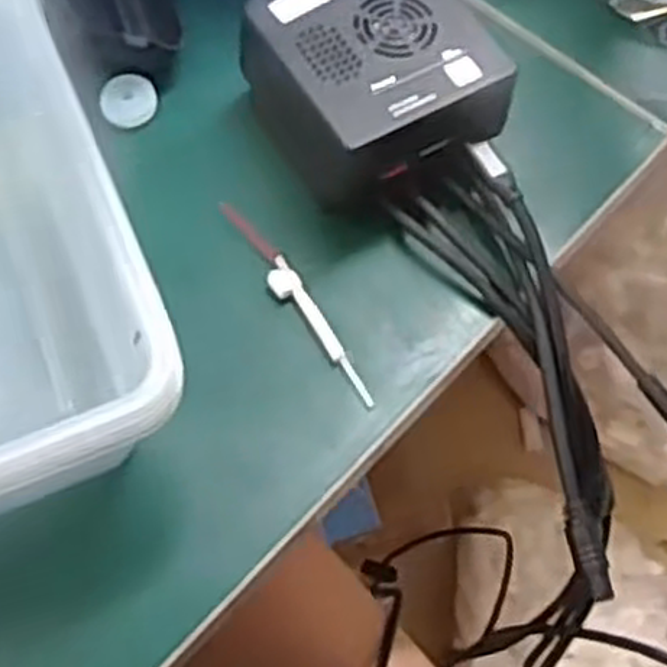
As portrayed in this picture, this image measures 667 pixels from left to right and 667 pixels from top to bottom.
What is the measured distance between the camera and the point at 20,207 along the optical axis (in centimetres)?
36.2

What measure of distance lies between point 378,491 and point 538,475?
18.2 centimetres

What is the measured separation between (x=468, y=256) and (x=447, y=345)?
0.116 ft

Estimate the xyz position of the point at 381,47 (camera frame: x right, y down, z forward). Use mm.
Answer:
(17, -101, 363)

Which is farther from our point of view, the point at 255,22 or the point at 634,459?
the point at 634,459

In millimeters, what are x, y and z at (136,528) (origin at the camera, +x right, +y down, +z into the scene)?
(-64, 63, 335)

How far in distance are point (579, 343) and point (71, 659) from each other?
736 mm

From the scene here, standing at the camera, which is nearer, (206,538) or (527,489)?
(206,538)

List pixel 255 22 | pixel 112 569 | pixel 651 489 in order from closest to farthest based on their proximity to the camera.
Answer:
pixel 112 569 → pixel 255 22 → pixel 651 489

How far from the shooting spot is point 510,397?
44.51 inches

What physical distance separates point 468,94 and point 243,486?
0.15m

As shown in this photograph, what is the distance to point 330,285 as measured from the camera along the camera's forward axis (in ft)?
1.23

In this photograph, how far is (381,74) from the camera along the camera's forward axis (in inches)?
14.05

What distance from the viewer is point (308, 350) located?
0.36 metres

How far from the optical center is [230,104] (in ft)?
1.34

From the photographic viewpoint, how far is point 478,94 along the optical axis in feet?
1.18

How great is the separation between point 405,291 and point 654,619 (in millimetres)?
767

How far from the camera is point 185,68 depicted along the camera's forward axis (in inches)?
16.29

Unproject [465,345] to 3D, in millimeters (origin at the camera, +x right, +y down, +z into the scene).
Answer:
(47, 4, 370)

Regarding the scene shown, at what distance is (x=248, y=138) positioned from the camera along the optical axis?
1.315ft

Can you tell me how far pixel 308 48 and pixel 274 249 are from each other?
73mm

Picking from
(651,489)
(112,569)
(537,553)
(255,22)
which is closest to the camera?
(112,569)

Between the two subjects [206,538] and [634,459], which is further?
[634,459]
